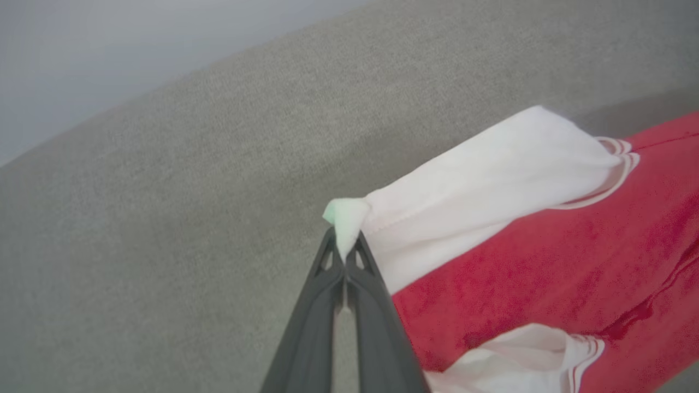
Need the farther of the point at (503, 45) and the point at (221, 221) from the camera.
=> point at (503, 45)
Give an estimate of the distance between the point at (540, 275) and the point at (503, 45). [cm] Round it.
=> 23
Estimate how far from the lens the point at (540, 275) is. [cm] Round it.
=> 21
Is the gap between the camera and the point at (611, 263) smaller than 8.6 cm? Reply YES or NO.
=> NO
